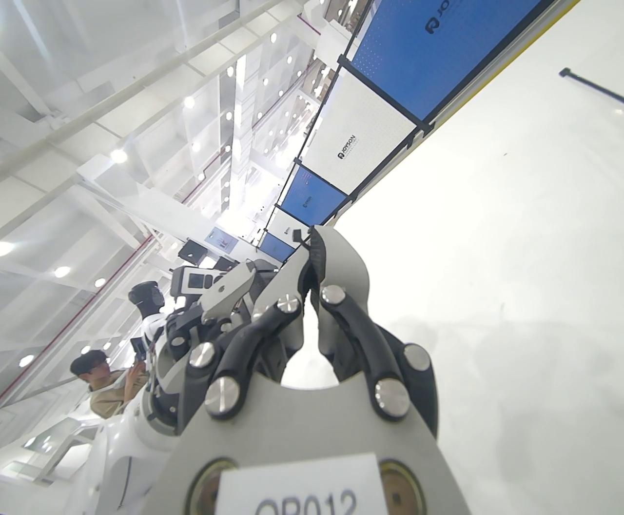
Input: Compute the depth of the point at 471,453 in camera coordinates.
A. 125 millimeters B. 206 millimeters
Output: A. 125 millimeters
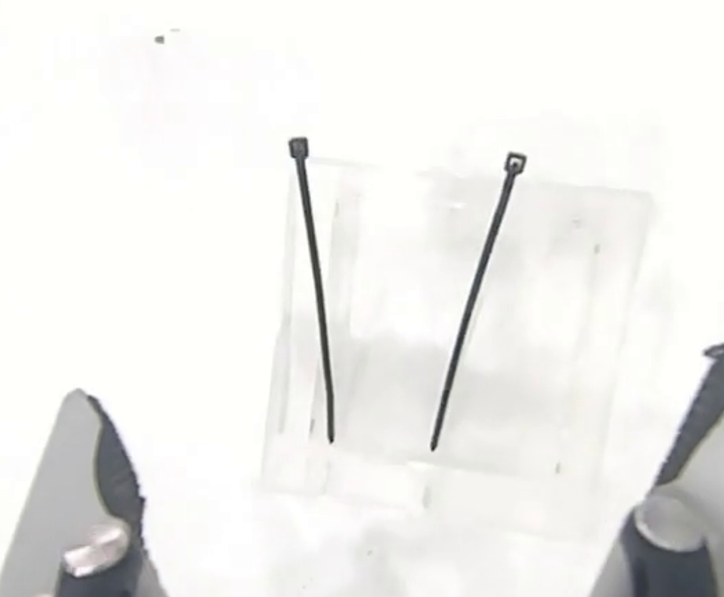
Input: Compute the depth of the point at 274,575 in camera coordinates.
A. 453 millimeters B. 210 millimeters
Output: B. 210 millimeters
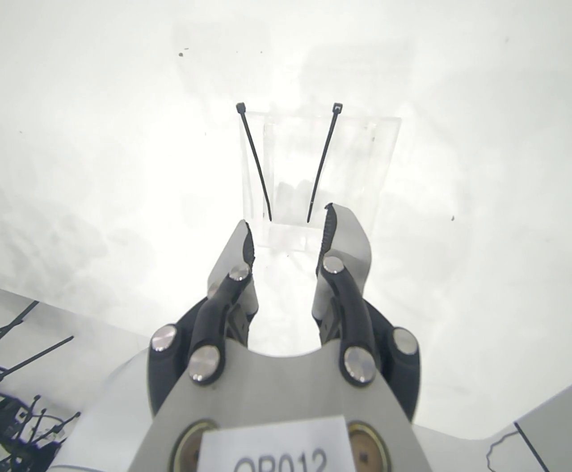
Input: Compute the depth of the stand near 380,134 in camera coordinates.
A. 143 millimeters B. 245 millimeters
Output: A. 143 millimeters
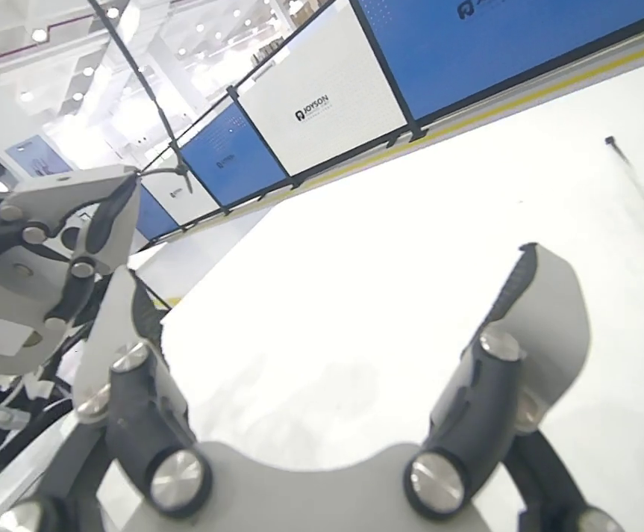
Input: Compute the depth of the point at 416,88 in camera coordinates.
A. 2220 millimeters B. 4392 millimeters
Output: A. 2220 millimeters
